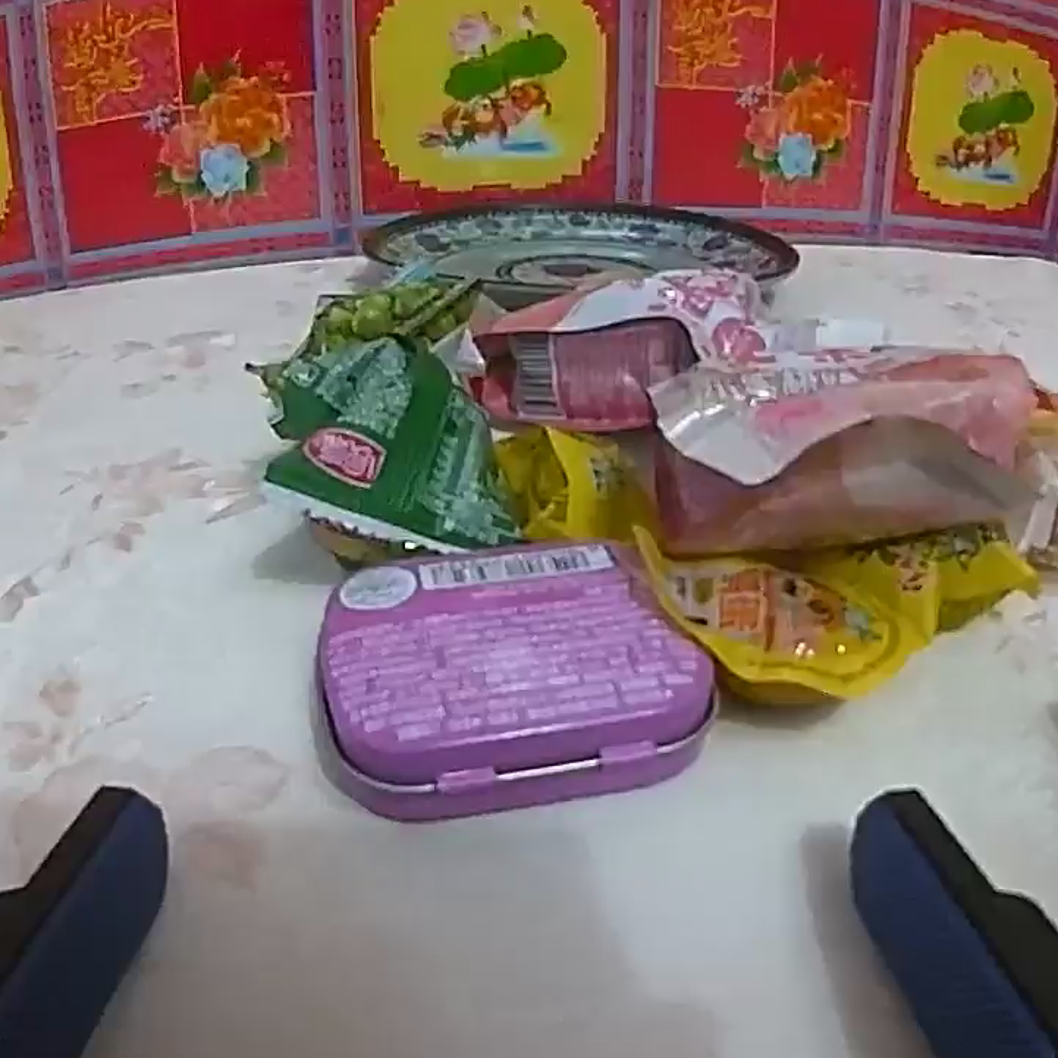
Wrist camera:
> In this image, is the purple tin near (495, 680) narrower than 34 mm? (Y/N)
N
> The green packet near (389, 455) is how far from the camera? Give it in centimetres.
16.1 cm
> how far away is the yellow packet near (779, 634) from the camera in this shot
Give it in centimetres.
13.2 cm
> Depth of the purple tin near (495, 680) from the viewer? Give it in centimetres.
12.5 cm
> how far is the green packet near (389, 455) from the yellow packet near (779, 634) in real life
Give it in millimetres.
75 mm
